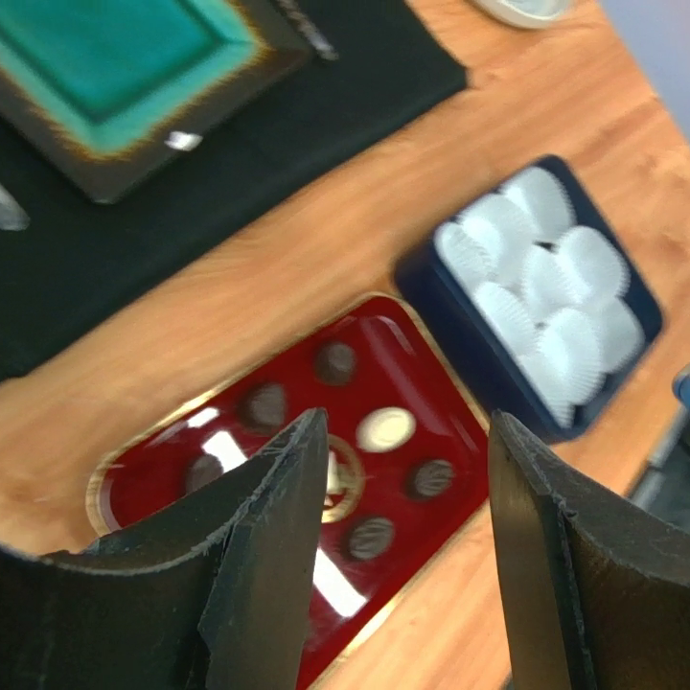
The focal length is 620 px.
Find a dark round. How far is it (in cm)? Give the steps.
Position in the image: (369, 540)
Endpoints: (350, 557), (388, 520)
Apparent size = √((388 - 350)² + (557 - 520)²) = 53 px
True size ≈ 3.3 cm
Distance from the camera = focal length × true size / apparent size = 620 × 3.3 / 53 = 38.6 cm
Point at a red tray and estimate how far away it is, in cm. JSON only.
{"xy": [403, 379], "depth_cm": 44.4}
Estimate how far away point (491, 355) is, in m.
0.434
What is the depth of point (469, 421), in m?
0.454
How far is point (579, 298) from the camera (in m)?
0.531
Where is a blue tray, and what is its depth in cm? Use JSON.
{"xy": [480, 360], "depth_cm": 44.5}
